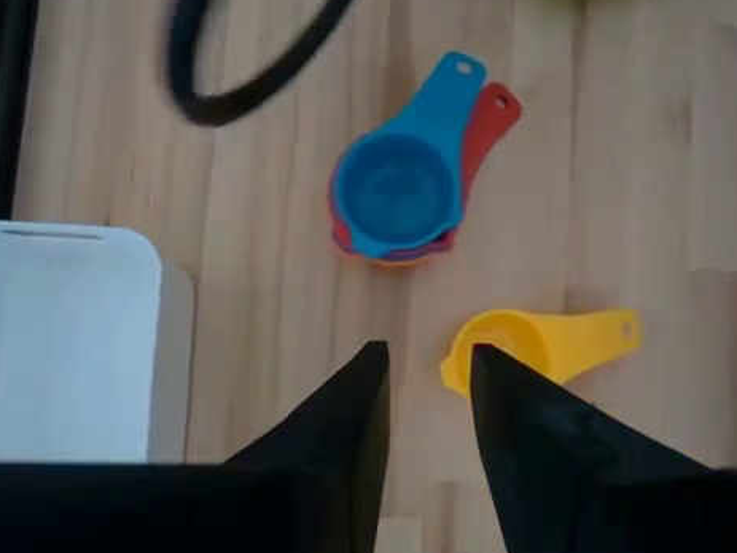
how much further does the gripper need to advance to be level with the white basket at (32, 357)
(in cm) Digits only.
20.1
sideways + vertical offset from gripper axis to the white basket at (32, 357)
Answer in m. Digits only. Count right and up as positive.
-0.248, -0.106
